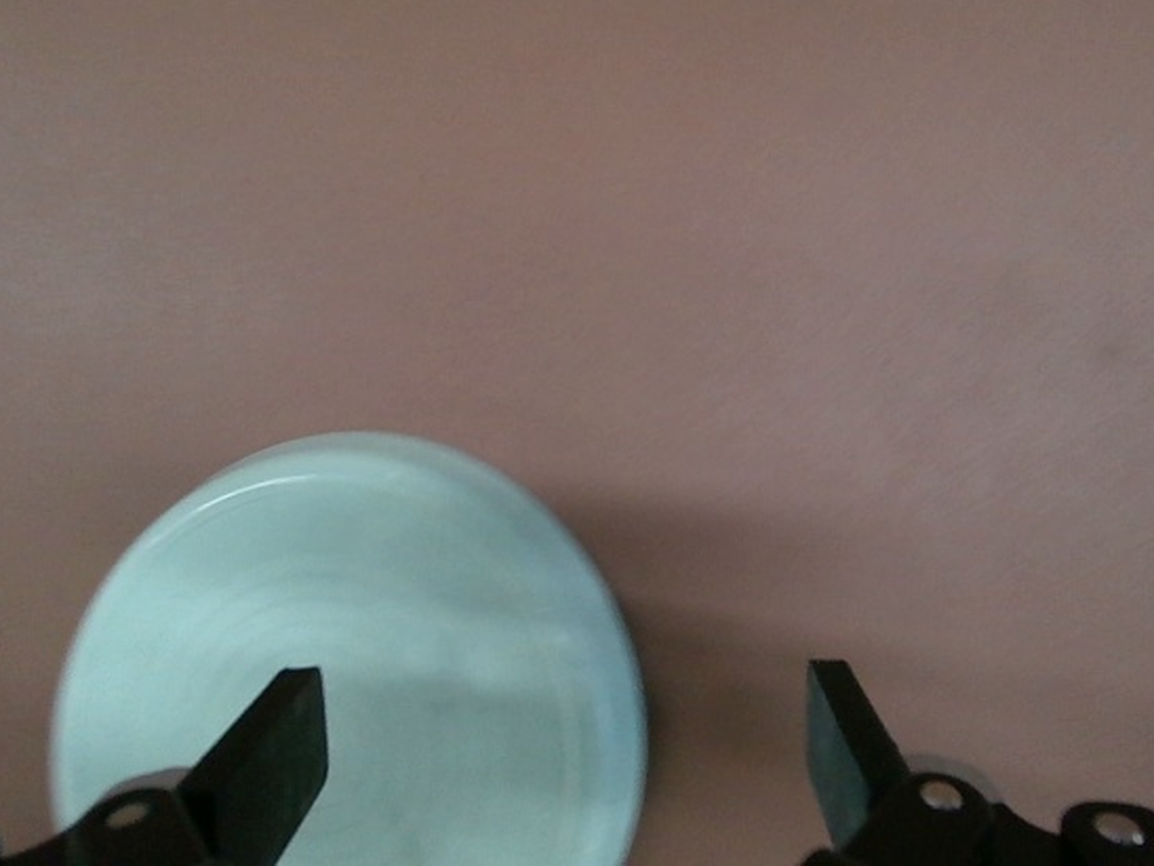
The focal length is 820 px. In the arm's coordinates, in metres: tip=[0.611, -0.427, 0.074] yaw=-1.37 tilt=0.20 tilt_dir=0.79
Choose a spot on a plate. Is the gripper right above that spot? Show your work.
Plate: at (363, 656)
Going straight down, the gripper lands at: (609, 611)
Offset right in the image ≈ -0.069 m
Offset up in the image ≈ -0.013 m
Image right, in the arm's axes = (cos(yaw), sin(yaw)) = (cos(-1.37), sin(-1.37)) = (0.199, -0.980)
Image up, in the arm's axes = (-sin(yaw), cos(yaw)) = (0.980, 0.199)
Move = offset right × image right + offset up × image up = -0.069 × (0.199, -0.980) + (-0.013) × (0.980, 0.199) = (-0.026, 0.065) m
Target = tip + move = (0.611, -0.427) + (-0.026, 0.065) = (0.585, -0.362) m
Distance to move = √((-0.026)² + 0.065²) = 0.070 m
Lined up (within 0.02 m)? 0.070 ≥ 0.02, so no
